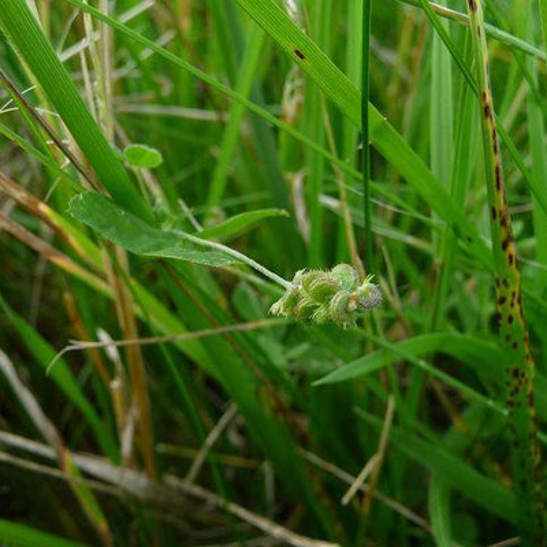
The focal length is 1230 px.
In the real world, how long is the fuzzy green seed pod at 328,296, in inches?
Roughly 0.4 in.
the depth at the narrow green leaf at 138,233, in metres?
Its depth is about 0.127 m.
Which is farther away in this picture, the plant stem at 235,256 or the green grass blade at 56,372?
the green grass blade
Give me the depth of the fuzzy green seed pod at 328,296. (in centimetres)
11.2 cm or so.
